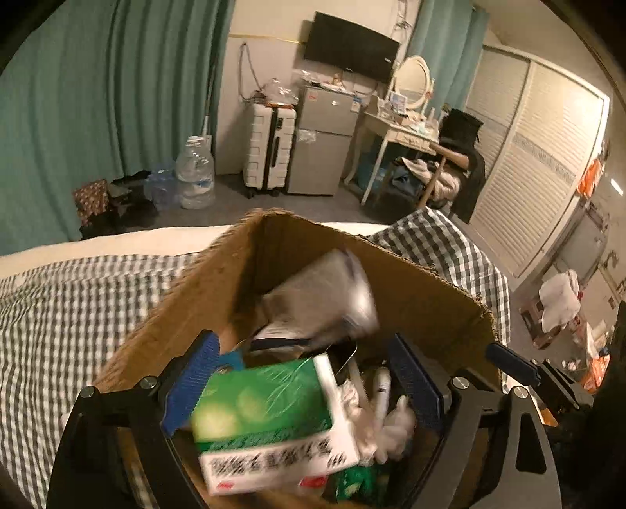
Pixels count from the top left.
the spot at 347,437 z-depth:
115 mm
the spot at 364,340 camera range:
282 mm
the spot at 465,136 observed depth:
1516 mm
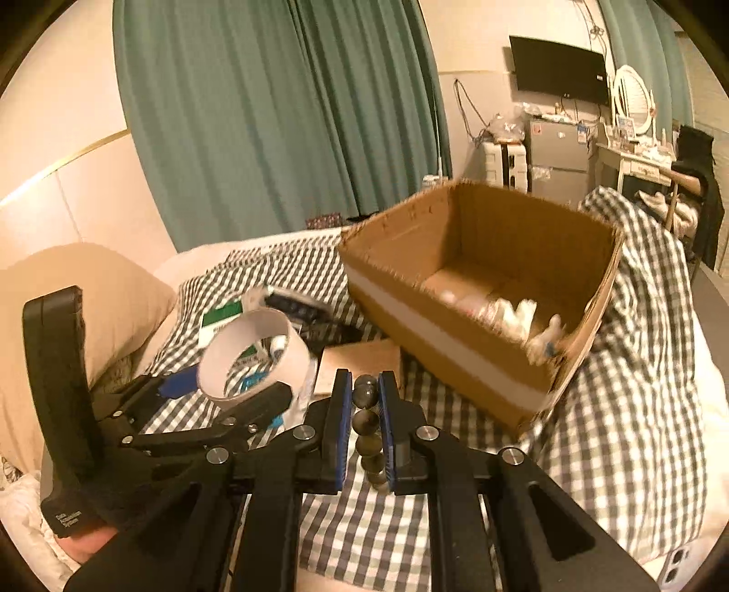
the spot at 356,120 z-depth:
1860 mm
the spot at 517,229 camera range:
351 mm
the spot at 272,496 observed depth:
53 mm
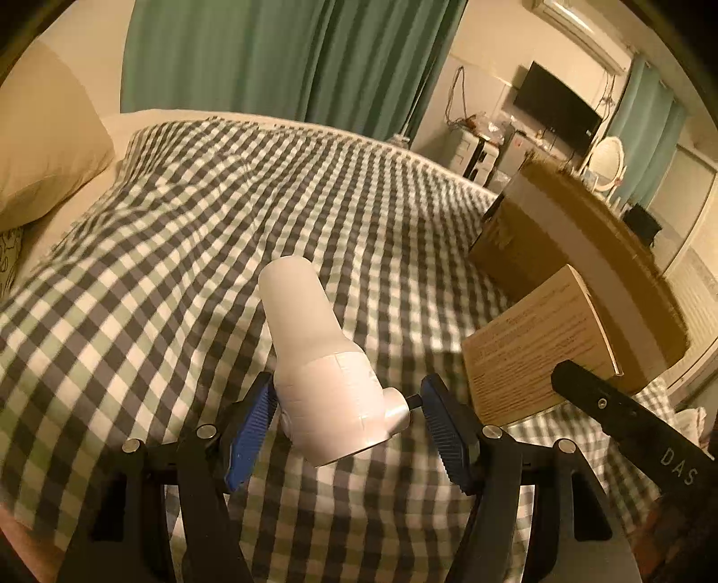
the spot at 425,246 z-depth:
293 mm
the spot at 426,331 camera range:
221 mm
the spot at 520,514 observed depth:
130 mm
